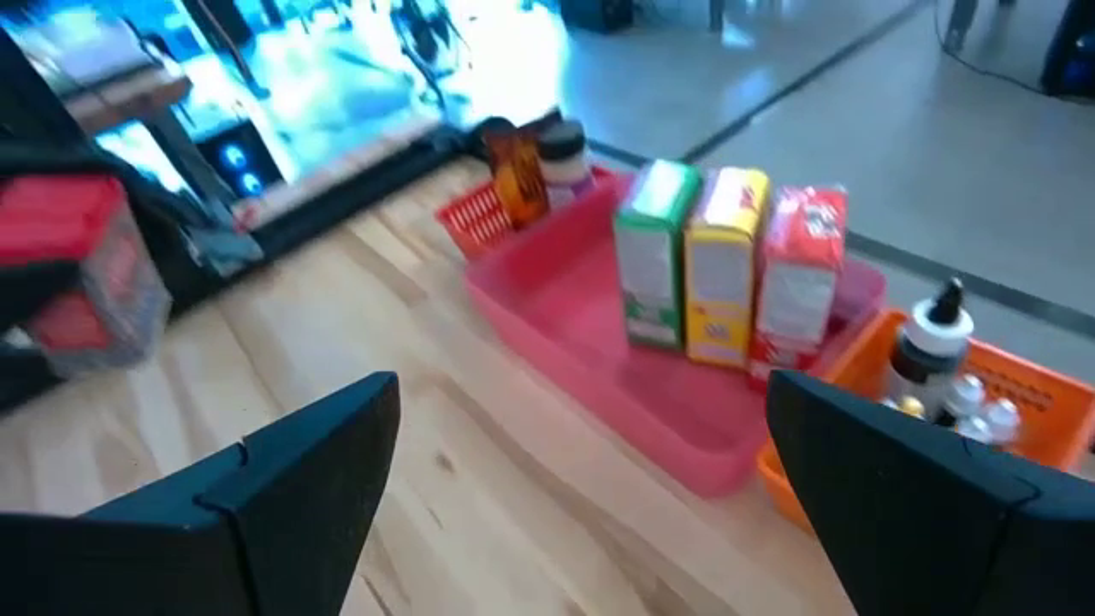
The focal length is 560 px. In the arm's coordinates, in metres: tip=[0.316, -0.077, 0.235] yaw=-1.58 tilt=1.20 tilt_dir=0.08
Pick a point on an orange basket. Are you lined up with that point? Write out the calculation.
Orange basket: pixel (1054, 399)
Spot straight below the gripper: below the image
Offset right in the image ≈ 0.228 m
Offset up in the image ≈ 0.123 m
Image right, in the arm's axes = (cos(yaw), sin(yaw)) = (cos(-1.58), sin(-1.58)) = (-0.009, -1.000)
Image up, in the arm's axes = (-sin(yaw), cos(yaw)) = (1.000, -0.009)
Move = offset right × image right + offset up × image up = 0.228 × (-0.009, -1.000) + 0.123 × (1.000, -0.009) = (0.121, -0.229) m
Target = tip + move = (0.316, -0.077) + (0.121, -0.229) = (0.437, -0.306) m
Distance to move = √(0.121² + (-0.229)²) = 0.259 m
Lined up (within 0.02 m)? 0.259 ≥ 0.02, so no
